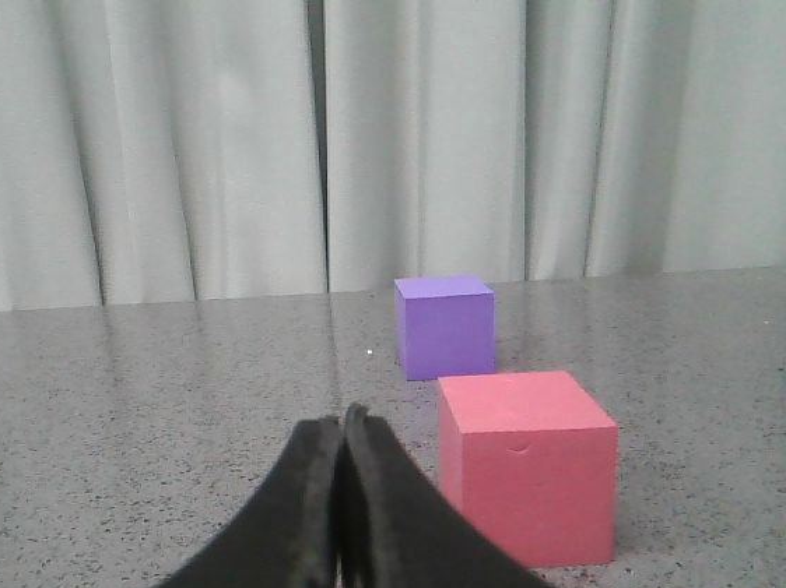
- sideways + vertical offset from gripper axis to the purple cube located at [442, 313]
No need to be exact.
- right 75 mm; down 95 mm
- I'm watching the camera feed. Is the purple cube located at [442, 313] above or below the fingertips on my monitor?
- above
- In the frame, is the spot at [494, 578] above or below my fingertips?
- below
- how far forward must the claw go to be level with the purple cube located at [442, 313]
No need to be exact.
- 335 mm
